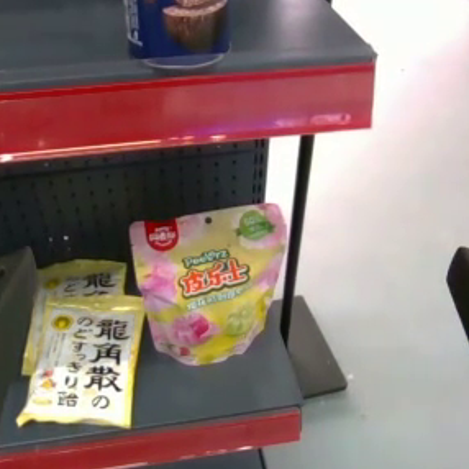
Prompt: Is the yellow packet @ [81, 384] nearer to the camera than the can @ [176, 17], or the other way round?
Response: can

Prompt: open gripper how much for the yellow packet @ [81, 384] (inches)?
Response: 4.7

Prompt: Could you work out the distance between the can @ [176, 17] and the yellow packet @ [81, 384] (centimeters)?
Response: 45.2

